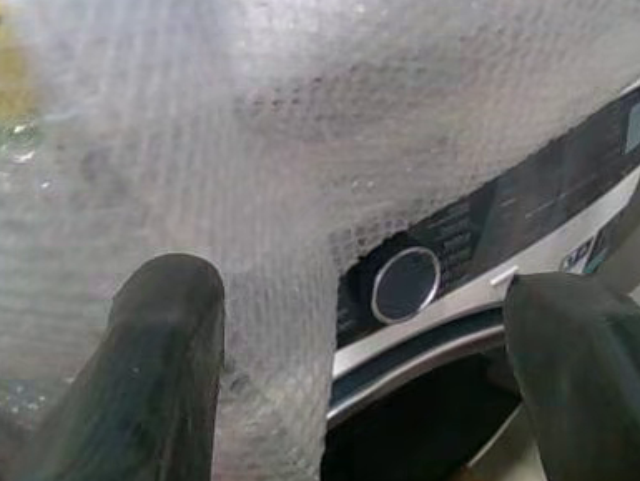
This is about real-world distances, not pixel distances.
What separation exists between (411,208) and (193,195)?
0.596ft

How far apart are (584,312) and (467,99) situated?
0.730 feet

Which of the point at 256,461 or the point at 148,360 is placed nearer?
the point at 148,360

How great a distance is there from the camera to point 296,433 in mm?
272

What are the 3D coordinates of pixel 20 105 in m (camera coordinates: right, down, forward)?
(-0.066, -0.030, 0.146)

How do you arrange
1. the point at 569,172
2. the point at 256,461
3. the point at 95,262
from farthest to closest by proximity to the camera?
the point at 569,172, the point at 256,461, the point at 95,262

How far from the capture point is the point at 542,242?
1.585ft

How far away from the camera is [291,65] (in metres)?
0.21

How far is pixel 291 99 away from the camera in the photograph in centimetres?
22.7

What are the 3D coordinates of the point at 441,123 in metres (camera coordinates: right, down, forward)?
(0.054, -0.052, 0.300)

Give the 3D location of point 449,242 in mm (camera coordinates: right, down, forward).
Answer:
(81, 1, 421)

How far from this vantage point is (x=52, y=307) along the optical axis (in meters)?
0.18

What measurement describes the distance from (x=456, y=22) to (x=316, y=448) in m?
0.18

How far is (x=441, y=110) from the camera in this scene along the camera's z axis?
290mm

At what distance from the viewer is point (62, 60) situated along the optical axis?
0.480ft

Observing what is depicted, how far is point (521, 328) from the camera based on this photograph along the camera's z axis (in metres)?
0.10

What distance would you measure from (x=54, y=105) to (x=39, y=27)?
0.057ft

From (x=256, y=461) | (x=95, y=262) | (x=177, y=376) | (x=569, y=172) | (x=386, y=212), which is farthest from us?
(x=569, y=172)

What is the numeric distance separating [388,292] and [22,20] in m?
0.29

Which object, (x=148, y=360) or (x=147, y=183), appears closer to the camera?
(x=148, y=360)

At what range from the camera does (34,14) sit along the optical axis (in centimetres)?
13.8

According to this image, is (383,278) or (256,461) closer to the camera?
(256,461)

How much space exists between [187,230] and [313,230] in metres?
0.11
